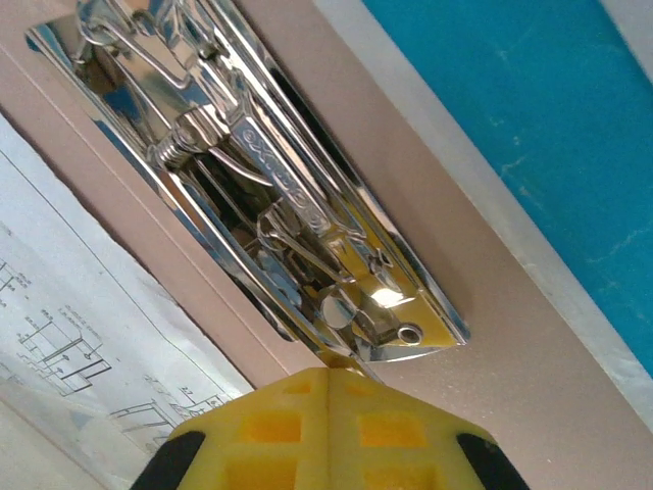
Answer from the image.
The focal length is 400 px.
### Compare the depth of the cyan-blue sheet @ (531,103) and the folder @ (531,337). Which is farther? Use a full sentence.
Of the cyan-blue sheet @ (531,103) and the folder @ (531,337), the more distant from the viewpoint is the folder.

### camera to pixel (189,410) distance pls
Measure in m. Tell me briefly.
Pixel (189,410) appears at a camera distance of 0.156 meters.

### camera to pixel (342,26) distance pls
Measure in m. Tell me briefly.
The distance from the camera to pixel (342,26) is 0.062 meters.

